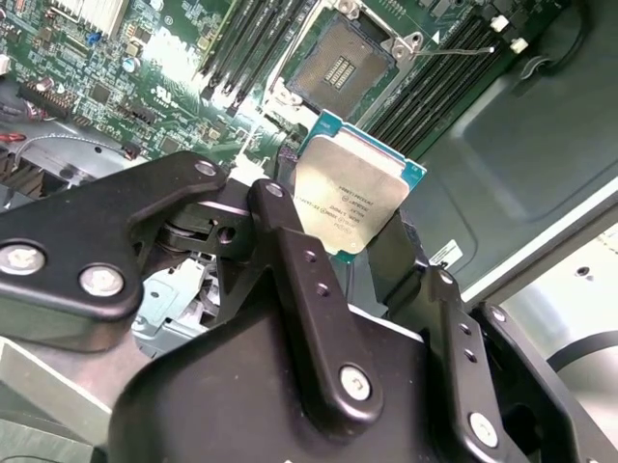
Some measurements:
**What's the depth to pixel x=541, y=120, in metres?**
It's roughly 0.217 m from the lens.

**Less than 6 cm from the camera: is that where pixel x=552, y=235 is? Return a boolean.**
false

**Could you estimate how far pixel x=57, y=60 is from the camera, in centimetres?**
It's 26.2 cm away.

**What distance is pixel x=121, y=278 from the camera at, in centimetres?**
It's 6.3 cm away.

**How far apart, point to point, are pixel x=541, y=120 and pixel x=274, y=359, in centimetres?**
My estimate is 22.2 cm.

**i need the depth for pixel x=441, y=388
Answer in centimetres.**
Around 7.6 cm.

